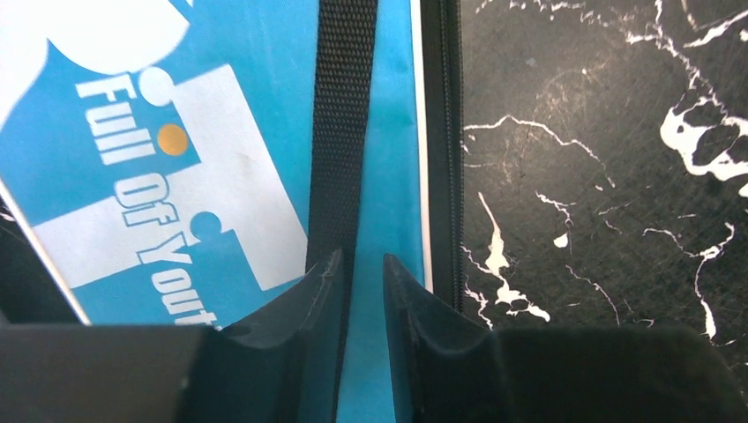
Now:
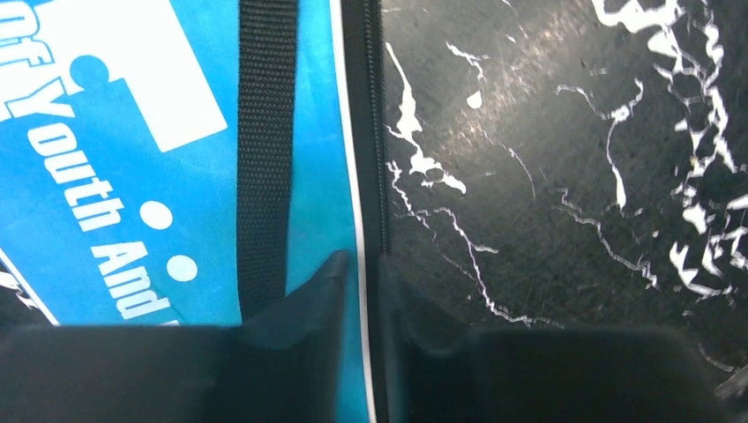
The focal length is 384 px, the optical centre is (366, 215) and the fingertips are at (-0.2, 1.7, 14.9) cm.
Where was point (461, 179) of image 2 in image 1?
[545, 309]
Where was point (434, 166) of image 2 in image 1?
[519, 297]
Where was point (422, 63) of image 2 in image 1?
[512, 209]
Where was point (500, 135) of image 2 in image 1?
[585, 271]
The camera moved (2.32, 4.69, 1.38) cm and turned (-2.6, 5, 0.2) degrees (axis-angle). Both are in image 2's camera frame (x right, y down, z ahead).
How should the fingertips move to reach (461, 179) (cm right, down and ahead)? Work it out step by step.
Match in image 1: (545, 309)
Lens distortion: small
Without the rotation = (545, 309) rotated by (2.6, -5, -0.2) degrees = (504, 287)
Disparity in y = 287 - 179 = 108 px
Pixels from centre = 287 - 215 = 72 px
Depth = (focal length * move down - pixels from centre * move ahead) / disparity = (384 * 4.69 - 72 * 1.38) / 108 = (1800.96 - 99.36) / 108 = 1701.6 / 108 = 15.8 cm
Right of the camera = (x - centre x) * depth / focal length = (461 - 366) * 15.8 / 384 = 3.9 cm
Down from the camera = (y - centre y) * depth / focal length = (179 - 215) * 15.8 / 384 = -1.5 cm
From the fingertips = (right, down, depth) - fingertips = (3.9, -1.5, 15.8) - (-0.2, 1.7, 14.9) = (4.1, -3.2, 0.9) cm
Between the fingers? no
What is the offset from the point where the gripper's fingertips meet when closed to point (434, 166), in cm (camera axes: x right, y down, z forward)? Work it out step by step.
Match in image 1: (519, 297)
Lens distortion: small
Without the rotation = (519, 297) rotated by (2.6, -5, -0.2) degrees = (481, 276)
Disparity in y = 276 - 166 = 110 px
Pixels from centre = 276 - 215 = 61 px
Depth = (focal length * move down - pixels from centre * move ahead) / disparity = (384 * 4.69 - 61 * 1.38) / 110 = (1800.96 - 84.18) / 110 = 1716.78 / 110 = 15.6 cm
Right of the camera = (x - centre x) * depth / focal length = (434 - 366) * 15.6 / 384 = 2.8 cm
Down from the camera = (y - centre y) * depth / focal length = (166 - 215) * 15.6 / 384 = -2.0 cm
From the fingertips = (right, down, depth) - fingertips = (2.8, -2.0, 15.6) - (-0.2, 1.7, 14.9) = (3.0, -3.7, 0.7) cm
Between the fingers? no
